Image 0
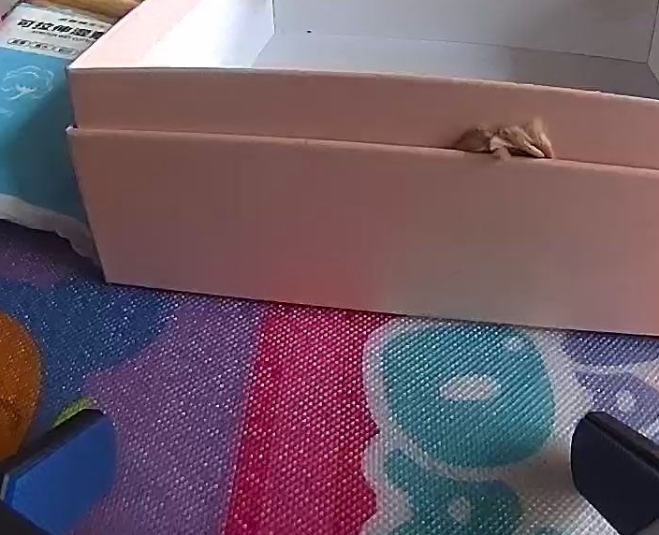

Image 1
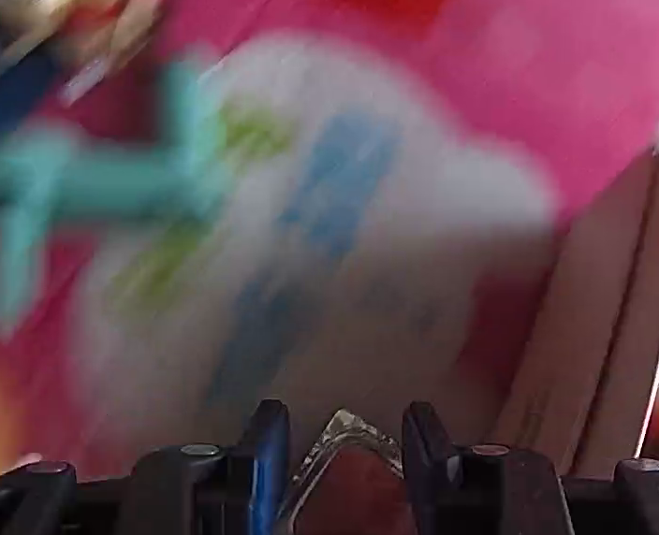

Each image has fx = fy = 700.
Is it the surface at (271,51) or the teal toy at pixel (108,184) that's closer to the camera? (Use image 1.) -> The teal toy at pixel (108,184).
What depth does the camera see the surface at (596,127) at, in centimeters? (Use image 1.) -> About 24.3 cm.
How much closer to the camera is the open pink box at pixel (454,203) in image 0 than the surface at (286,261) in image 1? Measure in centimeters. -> 3.7 cm.
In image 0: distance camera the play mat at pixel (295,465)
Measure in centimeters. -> About 15.1 cm.
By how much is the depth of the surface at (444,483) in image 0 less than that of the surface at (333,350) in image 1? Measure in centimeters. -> 3.6 cm.
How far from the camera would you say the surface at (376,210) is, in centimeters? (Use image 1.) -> About 20.4 cm.
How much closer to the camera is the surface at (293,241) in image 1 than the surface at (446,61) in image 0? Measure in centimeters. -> 11.4 cm.
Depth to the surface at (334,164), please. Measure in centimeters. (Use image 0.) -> About 15.2 cm.
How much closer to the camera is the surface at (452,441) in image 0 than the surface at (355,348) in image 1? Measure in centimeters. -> 3.0 cm.
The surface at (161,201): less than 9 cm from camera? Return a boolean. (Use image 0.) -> False
